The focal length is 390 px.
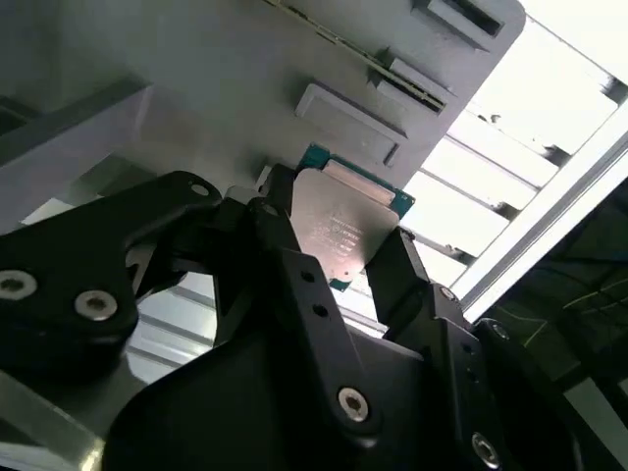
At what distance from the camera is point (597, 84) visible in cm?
19.6

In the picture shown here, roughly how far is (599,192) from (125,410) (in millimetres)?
262

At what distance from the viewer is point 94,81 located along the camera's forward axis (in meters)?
0.194

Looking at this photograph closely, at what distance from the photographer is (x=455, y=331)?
0.097 metres

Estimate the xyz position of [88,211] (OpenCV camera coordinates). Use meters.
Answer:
(-0.046, -0.005, 0.079)

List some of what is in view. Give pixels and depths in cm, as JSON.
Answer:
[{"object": "cpu", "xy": [342, 231], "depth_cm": 14.7}]

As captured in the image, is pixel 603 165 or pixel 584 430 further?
pixel 603 165

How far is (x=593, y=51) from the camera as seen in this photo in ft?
0.615

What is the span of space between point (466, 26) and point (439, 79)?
34 millimetres

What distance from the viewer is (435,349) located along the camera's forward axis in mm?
91

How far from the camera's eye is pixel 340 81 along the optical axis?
0.626ft

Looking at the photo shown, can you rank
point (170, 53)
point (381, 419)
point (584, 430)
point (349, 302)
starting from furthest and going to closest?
point (349, 302), point (170, 53), point (584, 430), point (381, 419)

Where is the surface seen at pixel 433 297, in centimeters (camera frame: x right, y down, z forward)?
(3.5, 1.9, 11.3)

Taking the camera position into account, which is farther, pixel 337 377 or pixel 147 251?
pixel 147 251

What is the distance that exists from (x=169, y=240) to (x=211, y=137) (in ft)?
0.408

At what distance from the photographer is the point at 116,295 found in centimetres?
6.4

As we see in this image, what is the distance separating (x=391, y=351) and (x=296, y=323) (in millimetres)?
28

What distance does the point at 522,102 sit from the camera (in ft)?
0.659
